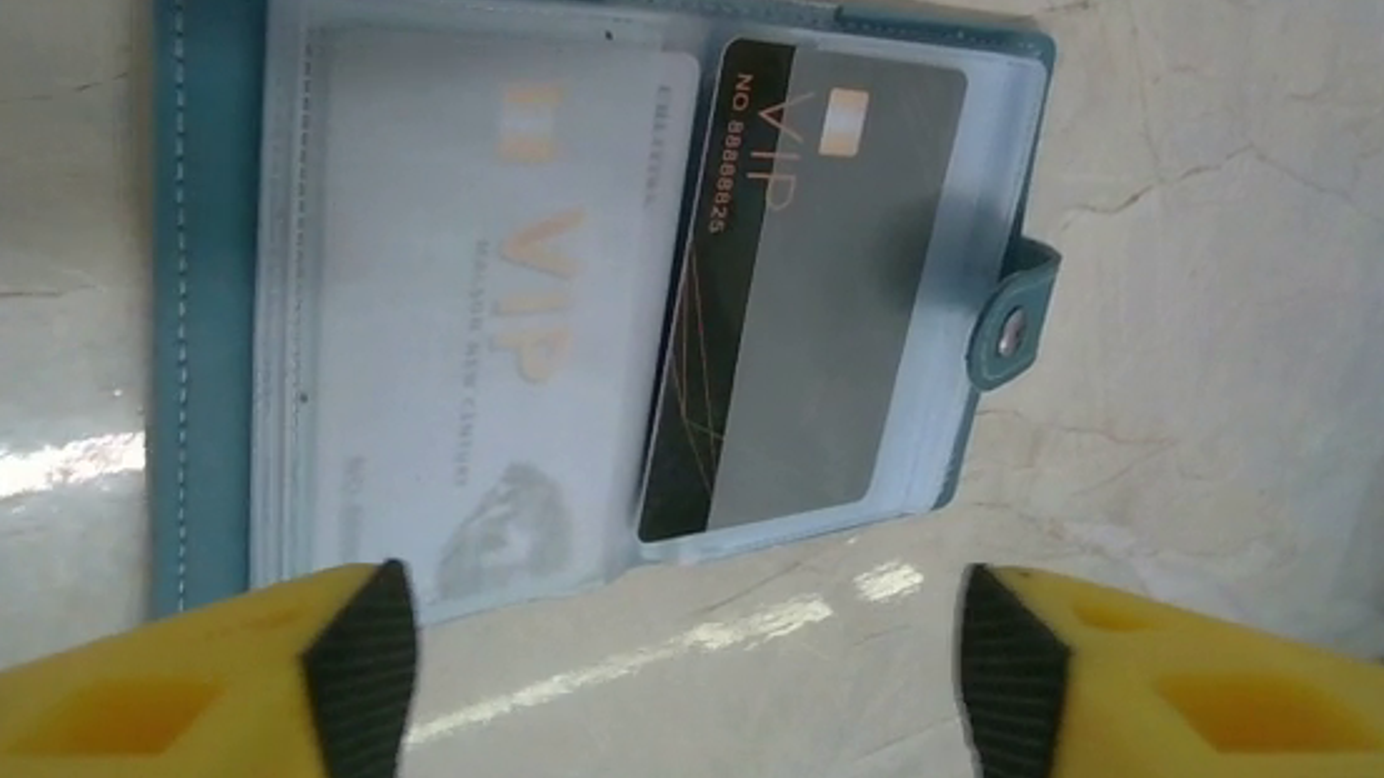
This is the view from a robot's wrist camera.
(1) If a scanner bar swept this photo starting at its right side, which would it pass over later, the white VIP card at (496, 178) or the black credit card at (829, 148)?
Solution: the white VIP card
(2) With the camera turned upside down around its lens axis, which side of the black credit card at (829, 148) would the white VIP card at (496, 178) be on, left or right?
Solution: right
